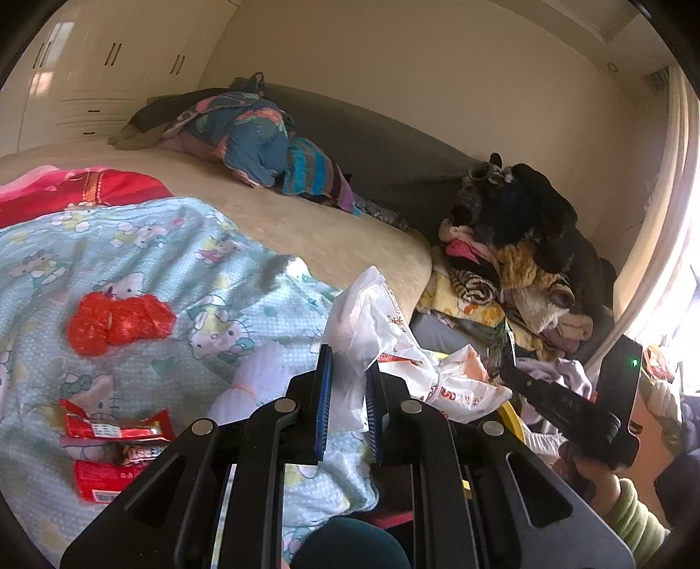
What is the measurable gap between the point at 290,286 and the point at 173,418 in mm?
272

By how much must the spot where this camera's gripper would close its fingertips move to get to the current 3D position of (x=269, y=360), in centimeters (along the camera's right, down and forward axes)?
(-7.6, 3.6, 11.7)

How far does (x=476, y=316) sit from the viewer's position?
1.019 meters

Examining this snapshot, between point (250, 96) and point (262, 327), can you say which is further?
point (250, 96)

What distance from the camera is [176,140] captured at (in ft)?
3.612

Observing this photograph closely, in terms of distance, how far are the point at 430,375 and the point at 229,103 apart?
1.372 metres

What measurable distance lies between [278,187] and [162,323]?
957 millimetres

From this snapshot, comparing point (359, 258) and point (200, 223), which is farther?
point (359, 258)

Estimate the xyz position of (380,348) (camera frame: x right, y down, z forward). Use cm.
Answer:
(1.4, 2.6, 11.4)

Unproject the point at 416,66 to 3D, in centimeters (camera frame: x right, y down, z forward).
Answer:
(49.6, -160.9, 141.1)

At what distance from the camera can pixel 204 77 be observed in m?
1.896

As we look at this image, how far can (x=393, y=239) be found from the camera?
1.132m

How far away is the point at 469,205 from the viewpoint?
3.273 ft

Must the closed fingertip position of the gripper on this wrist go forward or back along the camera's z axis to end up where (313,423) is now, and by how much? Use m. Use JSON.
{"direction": "back", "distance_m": 0.058}

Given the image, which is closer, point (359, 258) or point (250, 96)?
point (359, 258)

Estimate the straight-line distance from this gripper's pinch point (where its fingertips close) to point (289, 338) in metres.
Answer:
0.237

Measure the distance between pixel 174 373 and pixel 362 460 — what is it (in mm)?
222

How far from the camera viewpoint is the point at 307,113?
1581mm

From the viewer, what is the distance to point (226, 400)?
18.9 centimetres

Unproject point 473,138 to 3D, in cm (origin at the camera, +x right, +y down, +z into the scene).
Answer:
(85.3, -101.6, 147.5)

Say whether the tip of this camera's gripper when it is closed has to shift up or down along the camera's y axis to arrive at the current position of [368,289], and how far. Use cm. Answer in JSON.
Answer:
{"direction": "up", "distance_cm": 3.4}

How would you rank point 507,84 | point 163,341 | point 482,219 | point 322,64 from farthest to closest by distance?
point 322,64, point 507,84, point 482,219, point 163,341

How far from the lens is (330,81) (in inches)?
63.94

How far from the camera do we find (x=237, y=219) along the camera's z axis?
0.675m

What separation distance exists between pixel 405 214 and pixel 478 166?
0.570 m

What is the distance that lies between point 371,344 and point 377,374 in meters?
0.014

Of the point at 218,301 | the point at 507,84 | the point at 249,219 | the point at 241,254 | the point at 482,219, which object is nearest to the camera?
the point at 218,301
